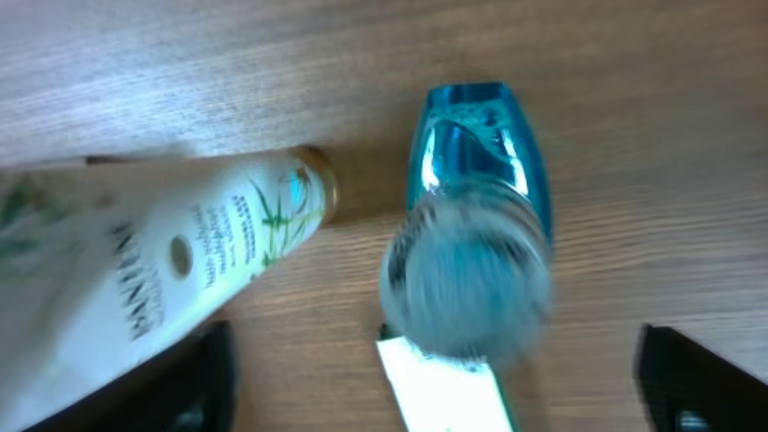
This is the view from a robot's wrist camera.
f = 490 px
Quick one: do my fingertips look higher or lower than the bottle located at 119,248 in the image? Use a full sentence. The fingertips are lower in the image.
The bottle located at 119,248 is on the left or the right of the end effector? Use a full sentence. With the gripper as reference, the bottle located at 119,248 sits to the left.
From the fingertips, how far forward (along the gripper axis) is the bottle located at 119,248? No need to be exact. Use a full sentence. The gripper's remaining advance to be level with the bottle located at 119,248 is 33 millimetres.
